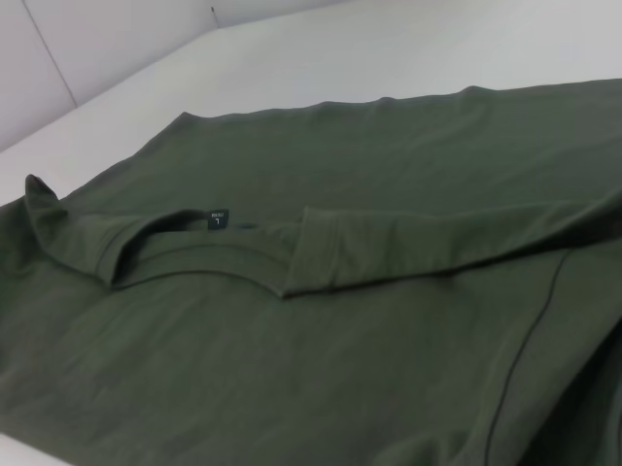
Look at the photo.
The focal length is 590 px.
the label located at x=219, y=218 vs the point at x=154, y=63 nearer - The label located at x=219, y=218
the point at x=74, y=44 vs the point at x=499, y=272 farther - The point at x=74, y=44
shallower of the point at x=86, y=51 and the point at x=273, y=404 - The point at x=273, y=404
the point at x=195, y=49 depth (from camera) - 44 inches
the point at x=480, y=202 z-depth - 14 inches
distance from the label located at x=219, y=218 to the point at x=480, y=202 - 8 inches
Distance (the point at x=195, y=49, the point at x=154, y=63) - 3 inches
